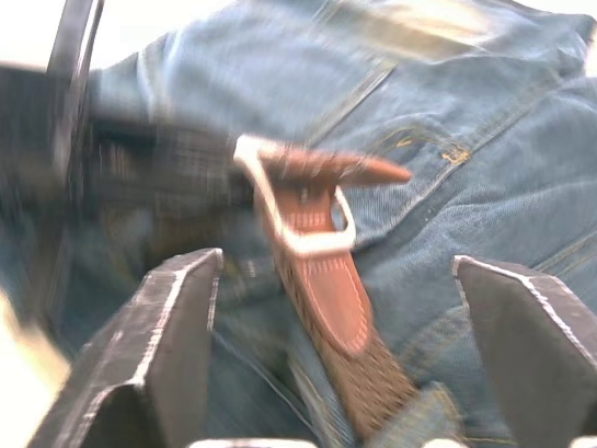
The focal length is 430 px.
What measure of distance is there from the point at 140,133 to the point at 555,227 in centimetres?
19.4

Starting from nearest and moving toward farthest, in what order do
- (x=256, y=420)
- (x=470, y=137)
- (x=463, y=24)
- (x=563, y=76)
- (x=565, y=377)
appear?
1. (x=565, y=377)
2. (x=256, y=420)
3. (x=470, y=137)
4. (x=563, y=76)
5. (x=463, y=24)

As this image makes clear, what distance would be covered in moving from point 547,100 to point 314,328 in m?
0.24

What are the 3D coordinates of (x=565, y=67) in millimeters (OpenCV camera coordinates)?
(194, -114, 299)

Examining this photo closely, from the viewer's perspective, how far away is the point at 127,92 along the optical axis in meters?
0.25

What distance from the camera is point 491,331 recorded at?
8.9 cm

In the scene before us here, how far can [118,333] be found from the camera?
66 mm

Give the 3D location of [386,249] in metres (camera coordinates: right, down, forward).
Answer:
(0.038, 0.011, 0.187)

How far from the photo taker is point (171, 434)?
0.218 feet

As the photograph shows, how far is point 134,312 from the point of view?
70 mm

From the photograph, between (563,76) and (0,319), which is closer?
(0,319)

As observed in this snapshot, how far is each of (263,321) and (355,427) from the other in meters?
0.05

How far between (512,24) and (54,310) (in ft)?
1.33

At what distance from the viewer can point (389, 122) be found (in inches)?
9.96

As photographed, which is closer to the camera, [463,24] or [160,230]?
[160,230]

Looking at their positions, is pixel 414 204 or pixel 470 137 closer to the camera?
pixel 414 204

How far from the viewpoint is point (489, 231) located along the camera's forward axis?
200 millimetres

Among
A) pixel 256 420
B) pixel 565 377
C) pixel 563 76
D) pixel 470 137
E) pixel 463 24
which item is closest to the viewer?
pixel 565 377

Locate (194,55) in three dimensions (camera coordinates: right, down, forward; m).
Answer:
(-0.068, -0.111, 0.281)

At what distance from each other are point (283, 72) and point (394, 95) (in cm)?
7.5

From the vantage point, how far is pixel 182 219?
155 mm

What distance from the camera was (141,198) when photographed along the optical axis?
0.482 ft

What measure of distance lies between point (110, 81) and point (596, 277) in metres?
0.28
